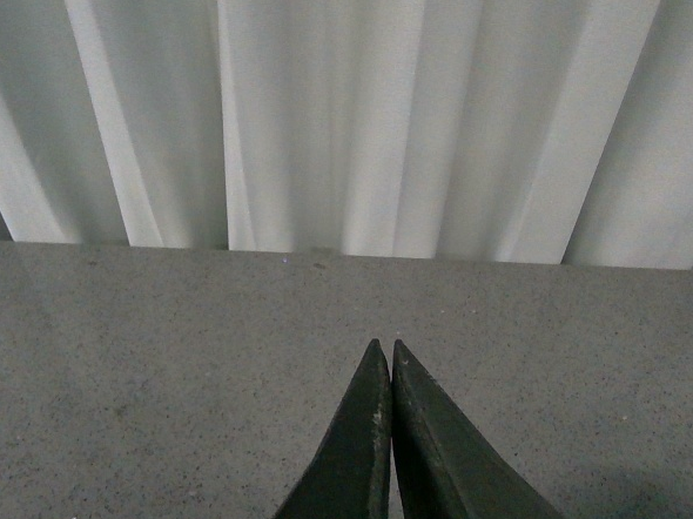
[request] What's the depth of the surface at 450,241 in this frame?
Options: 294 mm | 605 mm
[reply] 605 mm
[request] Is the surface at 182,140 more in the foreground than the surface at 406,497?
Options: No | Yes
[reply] No
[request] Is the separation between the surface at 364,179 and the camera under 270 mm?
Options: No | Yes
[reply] No
